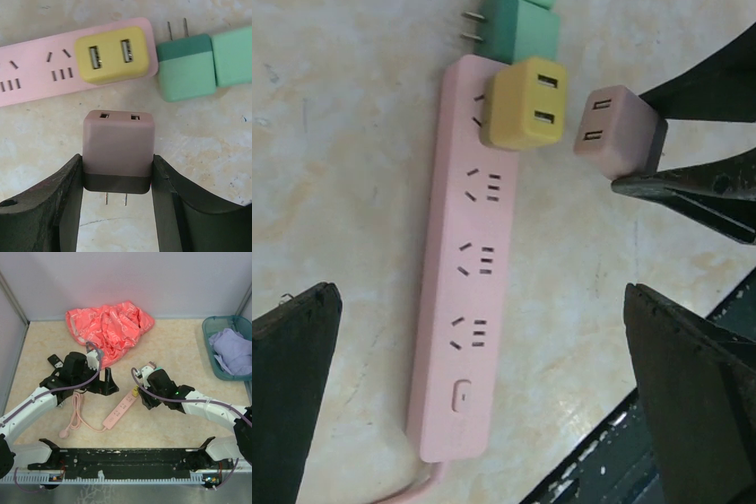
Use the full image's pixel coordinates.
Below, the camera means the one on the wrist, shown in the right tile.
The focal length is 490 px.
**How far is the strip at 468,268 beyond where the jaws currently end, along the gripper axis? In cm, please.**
8.2

